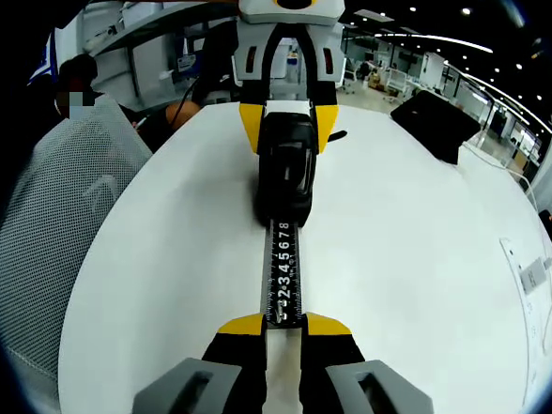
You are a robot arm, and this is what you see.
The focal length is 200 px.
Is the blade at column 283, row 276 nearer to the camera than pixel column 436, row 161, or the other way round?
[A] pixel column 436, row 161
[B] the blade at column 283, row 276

B

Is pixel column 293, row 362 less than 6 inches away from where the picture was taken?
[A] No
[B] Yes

B

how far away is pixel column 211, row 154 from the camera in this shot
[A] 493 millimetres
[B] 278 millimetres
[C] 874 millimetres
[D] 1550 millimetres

B

